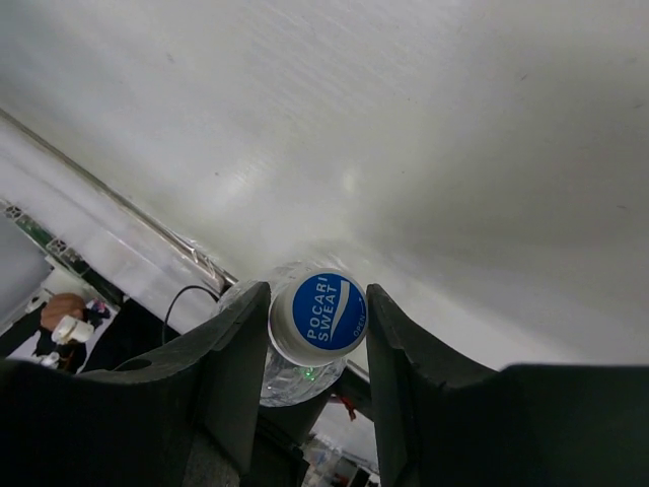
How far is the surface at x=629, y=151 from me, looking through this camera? 3.3 inches.
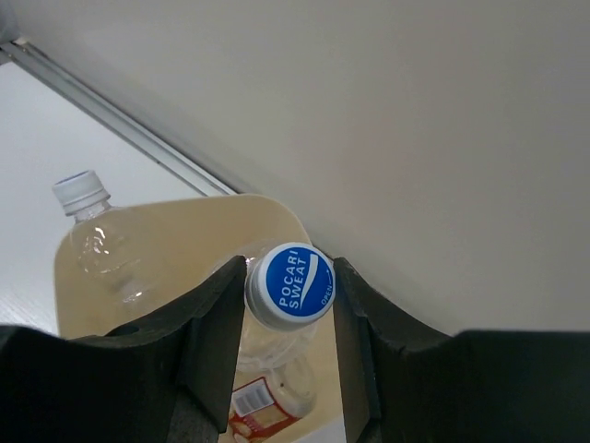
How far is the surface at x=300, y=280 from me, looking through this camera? 5.1 inches.
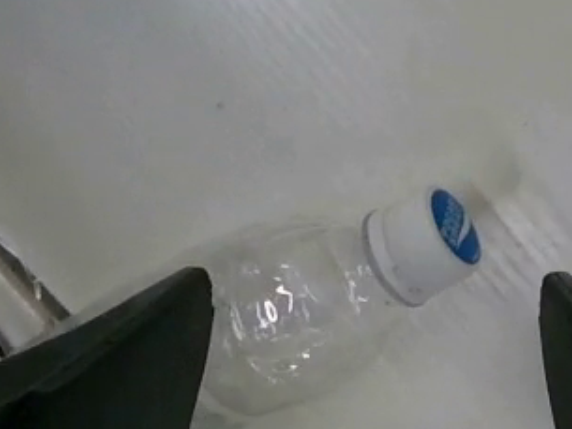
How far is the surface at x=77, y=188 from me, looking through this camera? 12.6 inches.
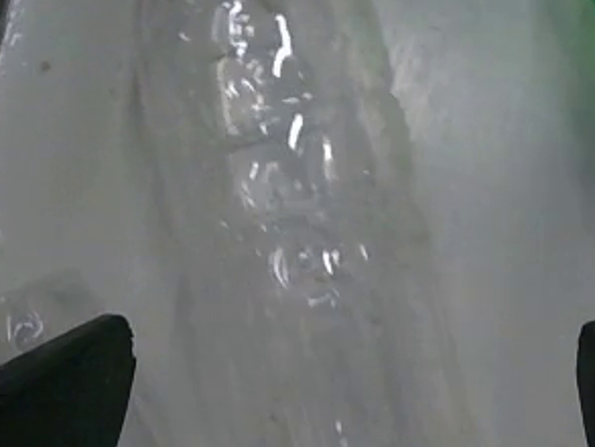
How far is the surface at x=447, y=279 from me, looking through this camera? 9.4 inches.
